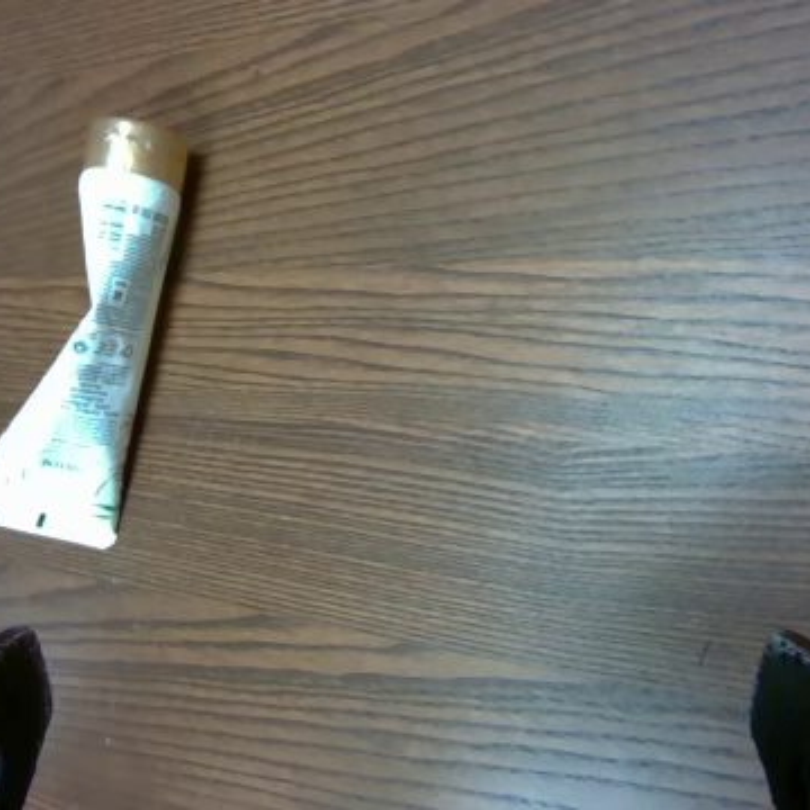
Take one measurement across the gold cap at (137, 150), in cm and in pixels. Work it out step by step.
Physical size ≈ 4.6 cm
Edge pixels: (89, 138), (185, 162)
Size in pixels = sqrt((185 - 89)^2 + (162 - 138)^2) = 99 px
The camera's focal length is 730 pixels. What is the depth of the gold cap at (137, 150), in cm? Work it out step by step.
Depth = focal length * physical size / size in pixels = 730 * 4.6 / 99 = 33.9 cm
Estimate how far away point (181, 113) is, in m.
0.384
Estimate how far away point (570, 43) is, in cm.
30.1
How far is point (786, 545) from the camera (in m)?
0.257
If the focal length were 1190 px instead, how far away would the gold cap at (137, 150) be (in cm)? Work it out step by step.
Depth = focal length * physical size / size in pixels = 1190 * 4.6 / 99 = 55.3 cm
